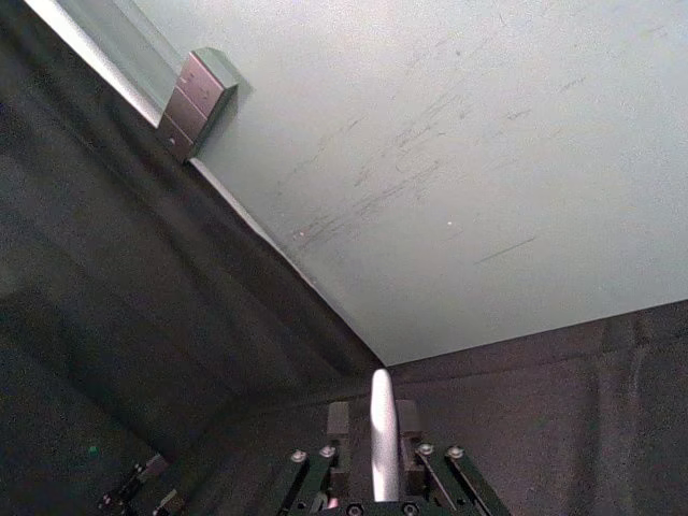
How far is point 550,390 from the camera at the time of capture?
1.099 ft

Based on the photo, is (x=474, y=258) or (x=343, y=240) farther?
(x=343, y=240)

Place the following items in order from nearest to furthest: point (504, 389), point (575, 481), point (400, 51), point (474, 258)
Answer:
point (575, 481) → point (504, 389) → point (400, 51) → point (474, 258)

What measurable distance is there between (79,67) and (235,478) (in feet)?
2.988

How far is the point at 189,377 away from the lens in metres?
0.959

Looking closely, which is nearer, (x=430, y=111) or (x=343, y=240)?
(x=430, y=111)

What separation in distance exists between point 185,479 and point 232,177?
0.622 m

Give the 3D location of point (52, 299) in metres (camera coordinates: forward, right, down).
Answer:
(0.850, -0.590, 0.083)

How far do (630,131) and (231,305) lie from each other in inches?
32.85

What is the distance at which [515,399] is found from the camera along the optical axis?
0.354m

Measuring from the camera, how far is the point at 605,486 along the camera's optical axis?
25.8 centimetres

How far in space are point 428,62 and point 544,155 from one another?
0.699 ft

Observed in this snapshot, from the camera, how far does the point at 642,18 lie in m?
0.468

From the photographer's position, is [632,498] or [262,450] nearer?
[632,498]

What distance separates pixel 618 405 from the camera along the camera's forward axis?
11.32 inches

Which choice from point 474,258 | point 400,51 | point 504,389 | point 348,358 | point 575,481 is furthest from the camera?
point 348,358

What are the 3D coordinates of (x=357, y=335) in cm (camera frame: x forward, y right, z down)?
(106.7, 3.5, 19.5)

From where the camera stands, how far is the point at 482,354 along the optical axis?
420 mm

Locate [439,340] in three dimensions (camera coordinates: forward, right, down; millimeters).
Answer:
(948, 214, 183)

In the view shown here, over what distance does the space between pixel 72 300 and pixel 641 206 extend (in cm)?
102.6

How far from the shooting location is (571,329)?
362mm

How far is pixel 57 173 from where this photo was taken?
0.885 metres

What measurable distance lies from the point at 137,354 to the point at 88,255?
0.771 ft
